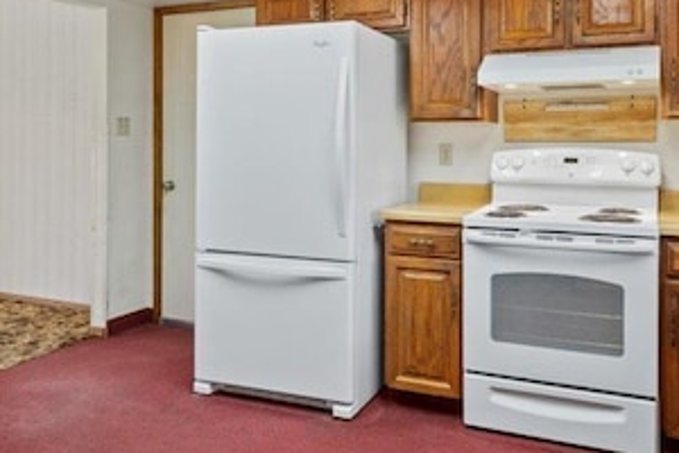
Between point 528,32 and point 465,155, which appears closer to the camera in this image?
point 528,32

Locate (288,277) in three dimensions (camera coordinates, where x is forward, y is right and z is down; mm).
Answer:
(3194, -228, 218)

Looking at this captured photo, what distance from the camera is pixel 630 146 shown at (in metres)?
3.17

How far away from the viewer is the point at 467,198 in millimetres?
3590

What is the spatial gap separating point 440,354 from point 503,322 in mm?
352

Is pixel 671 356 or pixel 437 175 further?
pixel 437 175

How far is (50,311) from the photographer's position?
5019mm

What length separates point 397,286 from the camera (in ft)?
10.5

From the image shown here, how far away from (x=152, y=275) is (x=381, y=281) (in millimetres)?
1972

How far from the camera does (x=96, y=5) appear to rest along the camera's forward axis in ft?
13.3

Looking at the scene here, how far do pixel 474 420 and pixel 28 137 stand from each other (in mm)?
3755

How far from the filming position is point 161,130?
179 inches

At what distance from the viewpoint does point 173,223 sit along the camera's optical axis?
4.59m

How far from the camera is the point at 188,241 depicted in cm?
456

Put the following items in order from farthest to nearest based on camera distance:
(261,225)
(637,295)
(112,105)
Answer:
(112,105), (261,225), (637,295)

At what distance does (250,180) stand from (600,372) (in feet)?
5.73

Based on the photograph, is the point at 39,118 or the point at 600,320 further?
the point at 39,118

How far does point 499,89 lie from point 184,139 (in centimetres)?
224

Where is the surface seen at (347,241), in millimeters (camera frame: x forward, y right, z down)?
(3066, 42, 52)

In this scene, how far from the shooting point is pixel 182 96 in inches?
176

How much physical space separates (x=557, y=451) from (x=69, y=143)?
3.70m

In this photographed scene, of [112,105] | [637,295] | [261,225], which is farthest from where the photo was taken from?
[112,105]

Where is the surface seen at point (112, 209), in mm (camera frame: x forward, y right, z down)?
(4306, -1410, -130)
